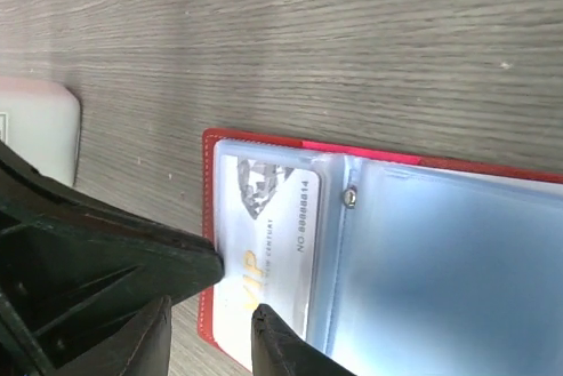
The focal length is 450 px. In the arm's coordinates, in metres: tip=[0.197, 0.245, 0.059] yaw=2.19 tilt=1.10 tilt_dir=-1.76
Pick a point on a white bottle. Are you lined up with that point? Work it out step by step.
White bottle: pixel (34, 116)
Spot straight below the gripper: (280, 294)
Offset right in the image ~ -0.202 m
Offset up in the image ~ 0.083 m
Image right, in the arm's axes = (cos(yaw), sin(yaw)) = (cos(2.19), sin(2.19)) = (-0.580, 0.814)
Image up, in the arm's axes = (-sin(yaw), cos(yaw)) = (-0.814, -0.580)
Move = offset right * image right + offset up * image up = -0.202 * (-0.580, 0.814) + 0.083 * (-0.814, -0.580) = (0.050, -0.213) m
Goal = tip + move = (0.197, 0.245) + (0.050, -0.213) = (0.247, 0.032) m
Length of the move = sqrt(0.050**2 + (-0.213)**2) = 0.219 m
Lined up (within 0.02 m)? 0.219 >= 0.02, so no
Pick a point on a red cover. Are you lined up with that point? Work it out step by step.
Red cover: pixel (211, 135)
Spot straight below the gripper: (280, 294)
Offset right in the image ~ -0.053 m
Offset up in the image ~ 0.061 m
Image right, in the arm's axes = (cos(yaw), sin(yaw)) = (cos(2.19), sin(2.19)) = (-0.580, 0.814)
Image up, in the arm's axes = (-sin(yaw), cos(yaw)) = (-0.814, -0.580)
Move = offset right * image right + offset up * image up = -0.053 * (-0.580, 0.814) + 0.061 * (-0.814, -0.580) = (-0.019, -0.079) m
Goal = tip + move = (0.197, 0.245) + (-0.019, -0.079) = (0.178, 0.166) m
Length of the move = sqrt((-0.019)**2 + (-0.079)**2) = 0.081 m
Lined up (within 0.02 m)? 0.081 >= 0.02, so no
